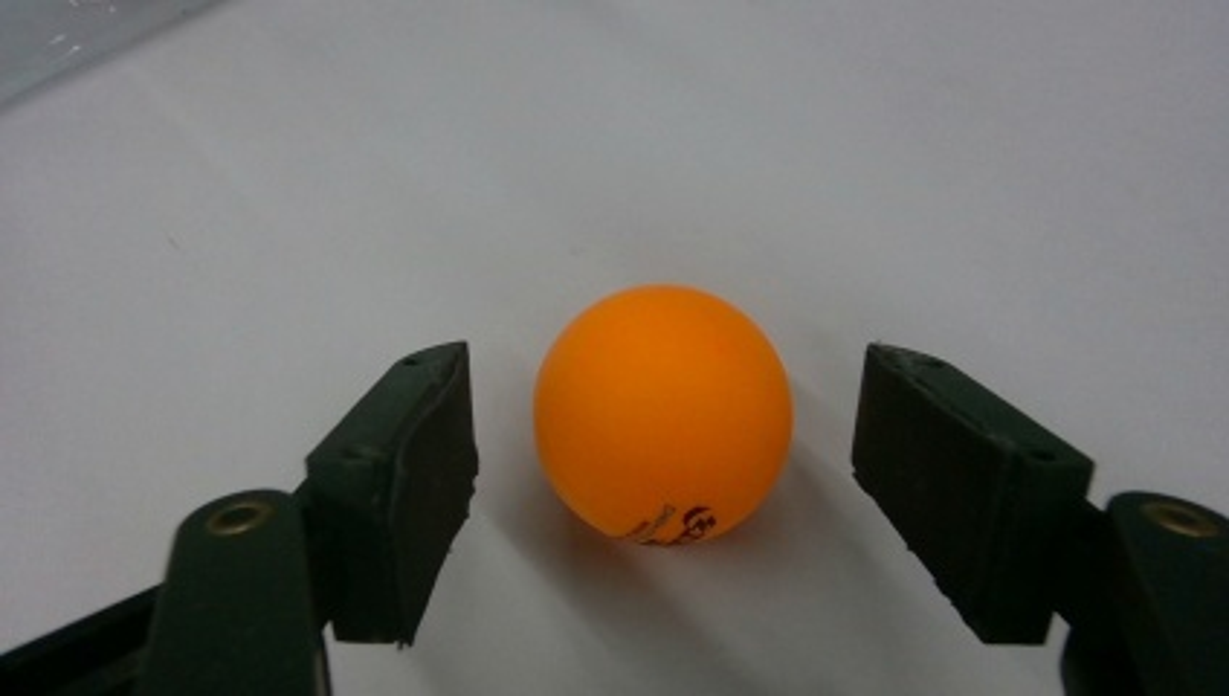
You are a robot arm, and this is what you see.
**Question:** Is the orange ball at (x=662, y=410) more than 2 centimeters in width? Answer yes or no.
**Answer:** Yes

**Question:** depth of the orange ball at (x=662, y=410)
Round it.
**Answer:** It's about 8 centimeters away.

